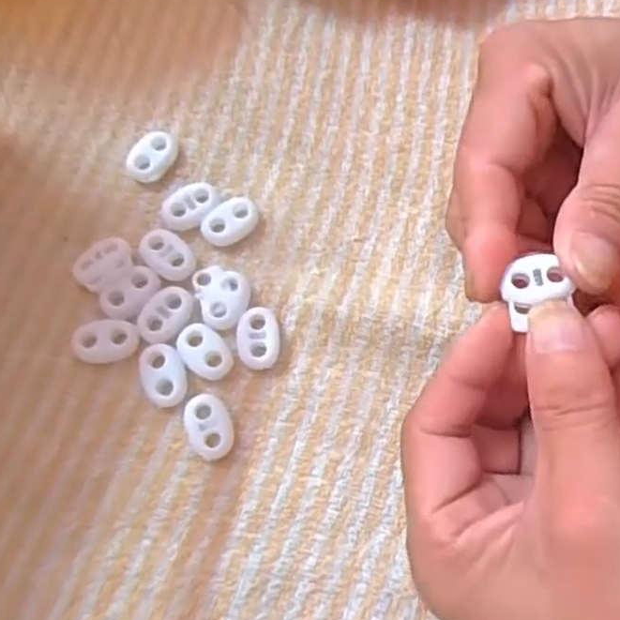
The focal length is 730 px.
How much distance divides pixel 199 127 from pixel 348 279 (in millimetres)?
89

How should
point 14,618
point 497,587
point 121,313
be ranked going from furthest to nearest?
point 121,313
point 14,618
point 497,587

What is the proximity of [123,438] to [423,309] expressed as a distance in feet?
0.375

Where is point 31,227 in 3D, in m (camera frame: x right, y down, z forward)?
(-0.105, -0.031, 0.282)

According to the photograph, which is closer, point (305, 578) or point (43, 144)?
point (305, 578)

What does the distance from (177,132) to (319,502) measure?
0.154 metres

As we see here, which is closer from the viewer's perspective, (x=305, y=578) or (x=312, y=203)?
(x=305, y=578)

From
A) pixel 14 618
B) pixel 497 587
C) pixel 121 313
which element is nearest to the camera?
pixel 497 587

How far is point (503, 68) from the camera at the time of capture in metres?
0.216

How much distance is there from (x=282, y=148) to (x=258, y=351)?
3.34 inches

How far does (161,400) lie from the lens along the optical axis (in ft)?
0.839

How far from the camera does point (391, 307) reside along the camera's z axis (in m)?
0.262

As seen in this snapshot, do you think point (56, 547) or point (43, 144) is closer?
point (56, 547)

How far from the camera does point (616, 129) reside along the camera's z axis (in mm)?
211

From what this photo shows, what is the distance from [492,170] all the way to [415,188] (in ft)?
0.240

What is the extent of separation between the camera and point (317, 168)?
0.945 feet

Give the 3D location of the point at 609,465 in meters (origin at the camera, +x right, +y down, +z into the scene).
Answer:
(0.074, 0.038, 0.176)

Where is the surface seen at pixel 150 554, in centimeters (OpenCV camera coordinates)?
(-5.2, 8.0, 24.4)

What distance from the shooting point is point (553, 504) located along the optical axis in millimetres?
180

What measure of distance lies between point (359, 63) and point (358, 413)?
147 millimetres

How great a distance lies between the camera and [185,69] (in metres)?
0.301

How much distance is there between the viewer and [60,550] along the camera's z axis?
244 millimetres

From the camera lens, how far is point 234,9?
1.013 ft
